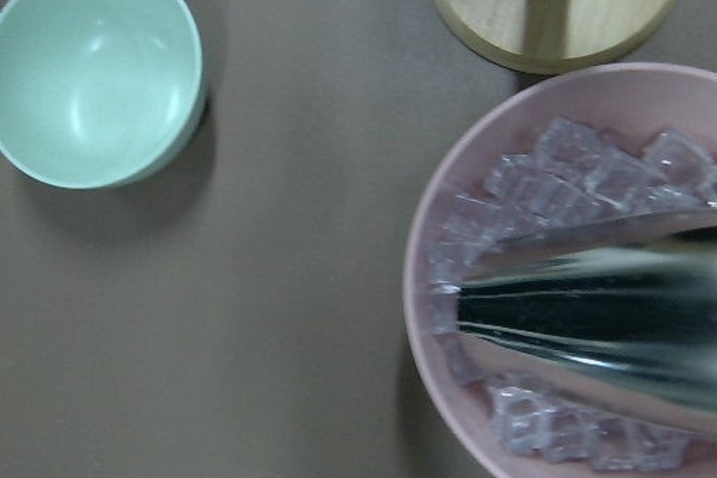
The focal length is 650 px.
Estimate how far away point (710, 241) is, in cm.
26.1
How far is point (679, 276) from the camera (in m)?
0.260
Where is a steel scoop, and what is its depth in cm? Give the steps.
Pixel: (646, 317)
Opposite edges: (619, 220), (619, 412)
Apparent size = 412 - 220 = 192 px
Real size: about 8.3 cm
Depth = focal length * real size / apparent size = 650 * 8.3 / 192 = 28.1 cm
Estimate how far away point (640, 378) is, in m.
0.265
